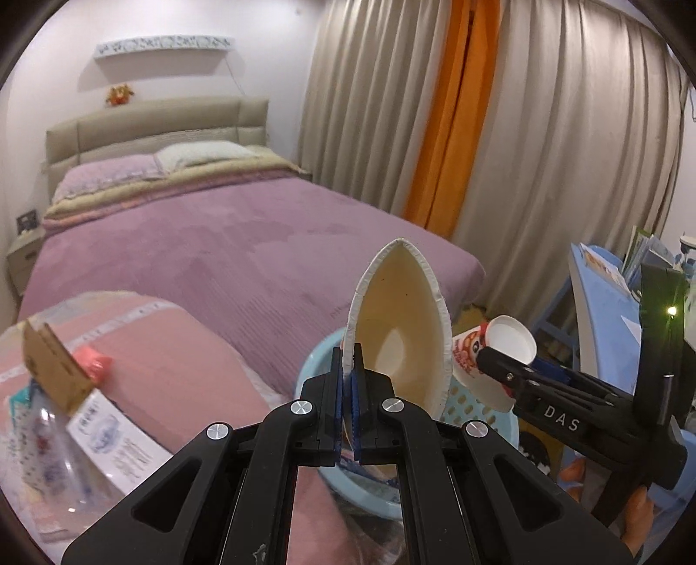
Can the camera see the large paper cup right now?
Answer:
Yes
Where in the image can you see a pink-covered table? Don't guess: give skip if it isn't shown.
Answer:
x=174, y=361
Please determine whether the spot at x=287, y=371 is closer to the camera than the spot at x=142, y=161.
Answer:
Yes
